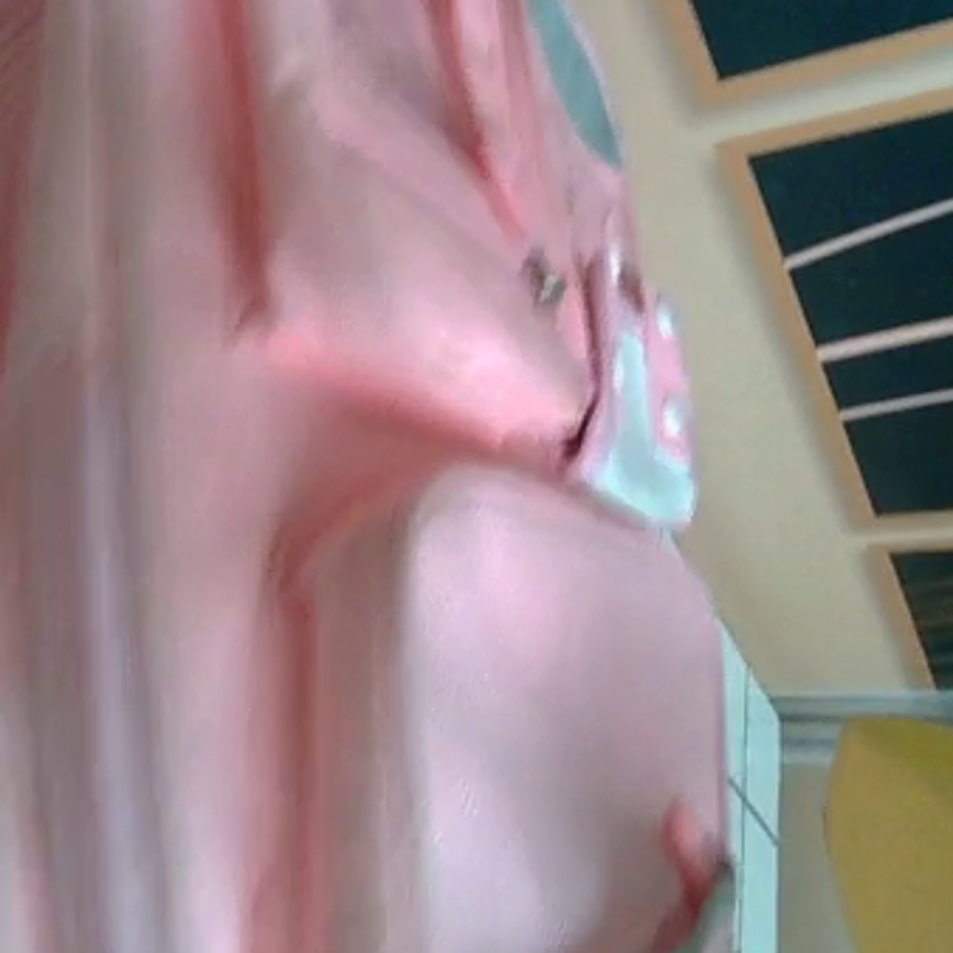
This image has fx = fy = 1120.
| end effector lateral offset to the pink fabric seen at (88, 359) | Left by 42 millimetres |
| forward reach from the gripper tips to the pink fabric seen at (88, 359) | 68 millimetres |
